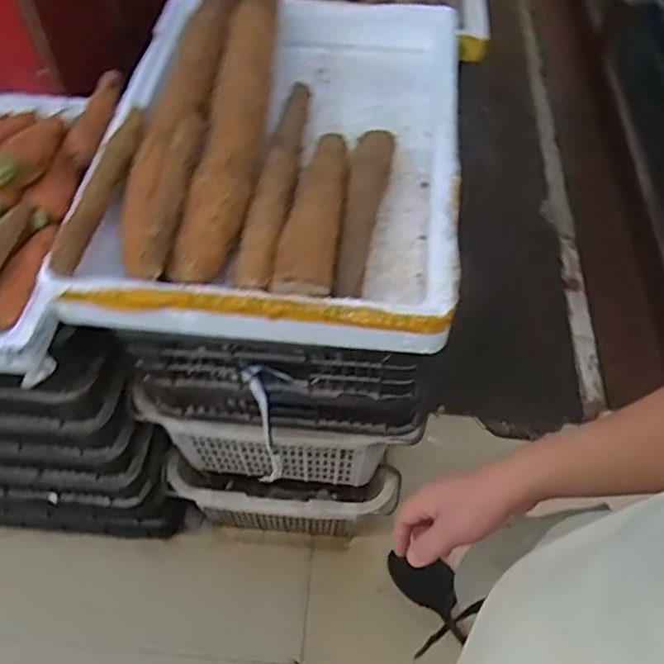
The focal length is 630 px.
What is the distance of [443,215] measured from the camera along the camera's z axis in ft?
2.360

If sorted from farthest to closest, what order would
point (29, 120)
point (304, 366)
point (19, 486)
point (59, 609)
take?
point (59, 609) > point (19, 486) > point (29, 120) > point (304, 366)

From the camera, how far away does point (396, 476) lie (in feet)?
3.845

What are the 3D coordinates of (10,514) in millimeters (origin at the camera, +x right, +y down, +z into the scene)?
(-647, 368, 1265)

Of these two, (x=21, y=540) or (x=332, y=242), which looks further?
(x=21, y=540)

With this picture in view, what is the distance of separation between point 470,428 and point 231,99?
99.6cm

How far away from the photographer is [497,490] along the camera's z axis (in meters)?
0.514

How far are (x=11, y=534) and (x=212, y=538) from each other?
0.405 metres

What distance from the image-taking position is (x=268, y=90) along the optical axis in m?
0.819

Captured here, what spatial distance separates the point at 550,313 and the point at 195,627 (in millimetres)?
1152

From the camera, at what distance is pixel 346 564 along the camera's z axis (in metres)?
1.298

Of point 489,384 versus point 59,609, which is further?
point 489,384

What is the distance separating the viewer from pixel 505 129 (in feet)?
6.628

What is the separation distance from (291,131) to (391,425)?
41.9cm

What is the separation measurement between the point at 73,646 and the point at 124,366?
0.699 meters

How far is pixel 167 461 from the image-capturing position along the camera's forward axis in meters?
1.153

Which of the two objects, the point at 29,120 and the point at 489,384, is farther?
the point at 489,384

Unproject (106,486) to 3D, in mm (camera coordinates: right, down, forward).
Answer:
(-368, 252, 1029)

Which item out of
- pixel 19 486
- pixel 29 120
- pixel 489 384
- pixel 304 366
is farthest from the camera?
pixel 489 384

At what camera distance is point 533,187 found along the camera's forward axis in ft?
6.272

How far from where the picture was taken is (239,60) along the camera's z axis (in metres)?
0.820

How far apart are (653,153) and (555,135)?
1.090 ft

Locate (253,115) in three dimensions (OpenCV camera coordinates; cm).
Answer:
(-10.0, -27.4, 79.6)
